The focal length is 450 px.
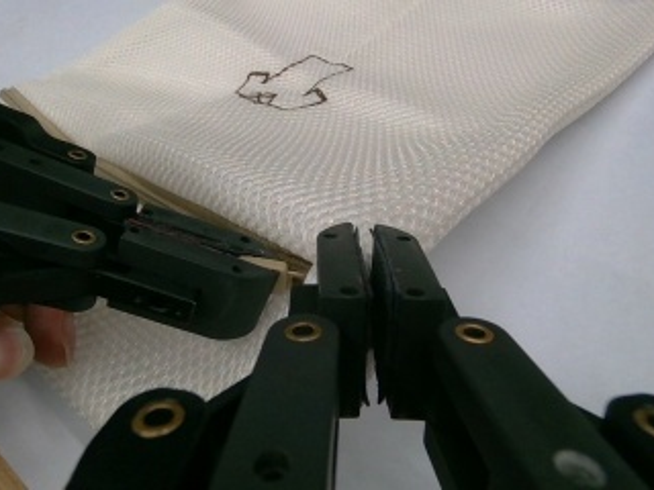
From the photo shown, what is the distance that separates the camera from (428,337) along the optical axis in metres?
0.075

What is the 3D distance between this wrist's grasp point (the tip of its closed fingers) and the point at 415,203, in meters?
0.041

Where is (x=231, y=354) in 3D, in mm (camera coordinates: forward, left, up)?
(138, 30, -34)

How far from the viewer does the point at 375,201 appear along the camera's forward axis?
0.473ft

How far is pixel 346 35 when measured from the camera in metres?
0.275

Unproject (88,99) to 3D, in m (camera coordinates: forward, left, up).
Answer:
(0.244, 0.132, 0.081)

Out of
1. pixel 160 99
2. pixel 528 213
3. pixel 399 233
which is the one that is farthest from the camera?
pixel 160 99

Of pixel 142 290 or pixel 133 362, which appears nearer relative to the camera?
pixel 142 290

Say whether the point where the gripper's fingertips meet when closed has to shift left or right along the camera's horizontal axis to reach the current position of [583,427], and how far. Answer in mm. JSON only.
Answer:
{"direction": "right", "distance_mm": 22}

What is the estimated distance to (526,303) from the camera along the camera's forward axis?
158 millimetres

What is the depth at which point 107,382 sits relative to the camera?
0.457 feet

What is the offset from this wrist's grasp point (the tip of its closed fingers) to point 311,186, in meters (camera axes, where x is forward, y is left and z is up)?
(0.048, 0.014, 0.027)

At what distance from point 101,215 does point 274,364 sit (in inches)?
3.44

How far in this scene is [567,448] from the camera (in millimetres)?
48

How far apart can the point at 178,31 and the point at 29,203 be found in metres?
0.211

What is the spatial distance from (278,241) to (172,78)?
16.8 centimetres

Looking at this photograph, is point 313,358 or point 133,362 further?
point 133,362

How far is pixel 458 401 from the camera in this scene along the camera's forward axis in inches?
2.43

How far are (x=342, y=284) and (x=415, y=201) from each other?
7.1 cm

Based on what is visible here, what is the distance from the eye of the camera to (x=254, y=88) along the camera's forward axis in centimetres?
24.5

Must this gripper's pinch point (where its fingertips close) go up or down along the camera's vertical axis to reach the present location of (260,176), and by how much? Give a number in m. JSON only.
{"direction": "up", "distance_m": 0.032}

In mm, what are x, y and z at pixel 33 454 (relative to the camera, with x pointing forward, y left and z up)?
(142, 95, -68)

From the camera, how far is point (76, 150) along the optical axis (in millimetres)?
140

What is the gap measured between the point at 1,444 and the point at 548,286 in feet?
0.641

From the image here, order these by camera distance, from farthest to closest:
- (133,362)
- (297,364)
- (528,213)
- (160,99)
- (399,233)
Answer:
(160,99)
(528,213)
(133,362)
(399,233)
(297,364)
